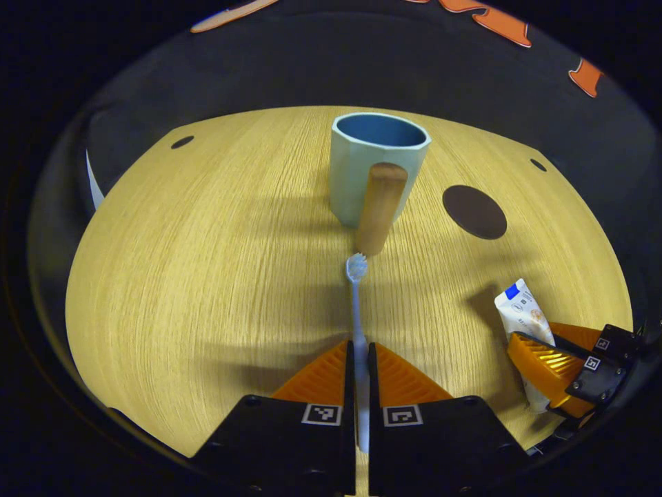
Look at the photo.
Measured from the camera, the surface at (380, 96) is 0.37 meters away.
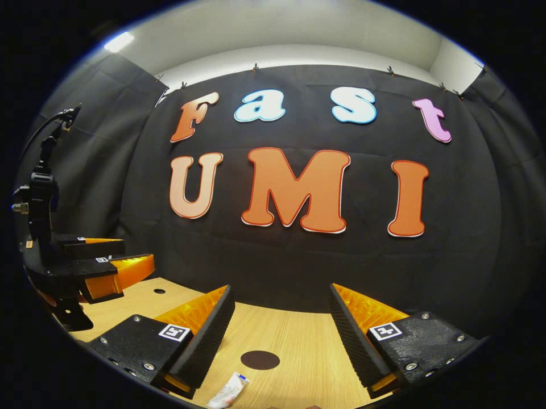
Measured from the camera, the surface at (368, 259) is 0.51 meters away.
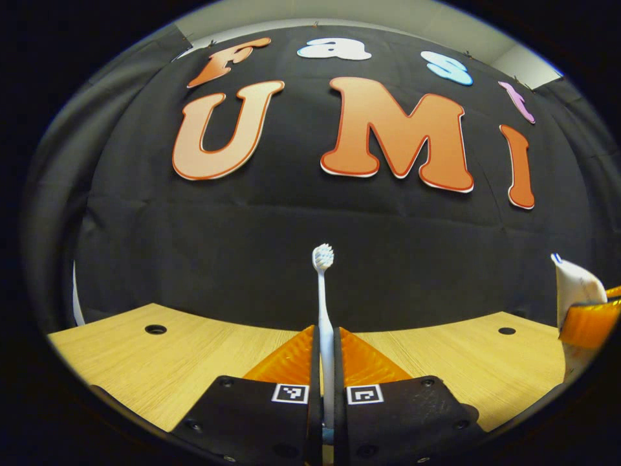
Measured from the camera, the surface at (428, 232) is 0.43 meters away.
